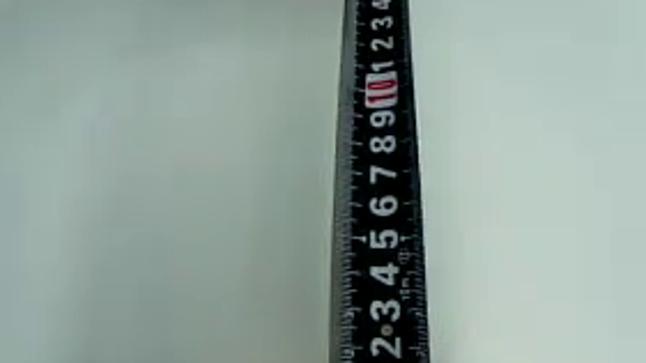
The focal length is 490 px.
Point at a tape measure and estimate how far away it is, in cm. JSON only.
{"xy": [382, 338], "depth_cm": 11.8}
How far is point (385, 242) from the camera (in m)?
0.130
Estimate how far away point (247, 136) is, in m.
0.164
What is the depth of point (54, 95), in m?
0.176
